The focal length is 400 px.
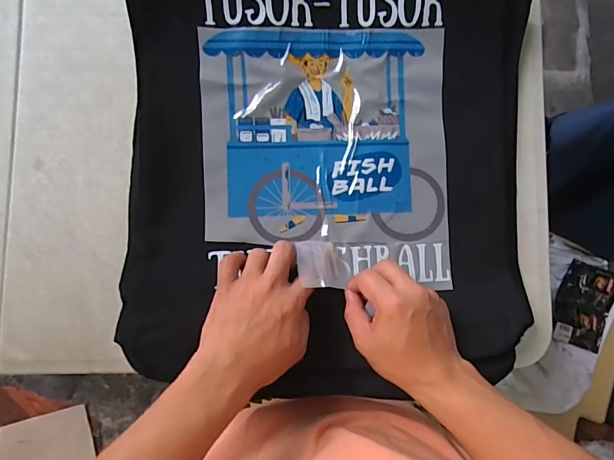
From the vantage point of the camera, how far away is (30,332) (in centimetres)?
46.4

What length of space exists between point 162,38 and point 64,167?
0.18 metres

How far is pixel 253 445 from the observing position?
43.6cm

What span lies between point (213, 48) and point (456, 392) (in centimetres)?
42.2

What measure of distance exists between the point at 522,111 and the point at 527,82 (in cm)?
3.8

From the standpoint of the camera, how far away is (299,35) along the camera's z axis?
0.44 metres

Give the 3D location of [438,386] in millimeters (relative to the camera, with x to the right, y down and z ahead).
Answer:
(111, 131, 324)

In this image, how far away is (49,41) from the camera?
49.5cm

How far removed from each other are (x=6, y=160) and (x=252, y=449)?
16.72 inches

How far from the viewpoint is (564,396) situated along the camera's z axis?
0.76 metres

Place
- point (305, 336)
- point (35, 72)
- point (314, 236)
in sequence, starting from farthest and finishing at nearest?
point (35, 72)
point (314, 236)
point (305, 336)

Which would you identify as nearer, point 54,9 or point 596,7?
point 54,9

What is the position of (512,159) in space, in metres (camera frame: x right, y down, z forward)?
(0.247, -0.085, 0.455)

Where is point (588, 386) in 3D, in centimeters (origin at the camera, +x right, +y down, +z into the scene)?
(57.1, 31.8, 75.3)

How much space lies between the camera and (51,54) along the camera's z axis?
494mm

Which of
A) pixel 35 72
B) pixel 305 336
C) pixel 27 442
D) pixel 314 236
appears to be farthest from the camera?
pixel 27 442

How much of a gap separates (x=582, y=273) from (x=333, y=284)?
0.64 metres

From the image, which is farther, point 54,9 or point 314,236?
point 54,9

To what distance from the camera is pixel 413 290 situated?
1.146 feet

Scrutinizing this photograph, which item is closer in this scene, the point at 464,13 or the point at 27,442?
the point at 464,13

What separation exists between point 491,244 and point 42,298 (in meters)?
0.50

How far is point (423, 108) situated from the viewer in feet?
1.47

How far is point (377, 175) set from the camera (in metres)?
0.45
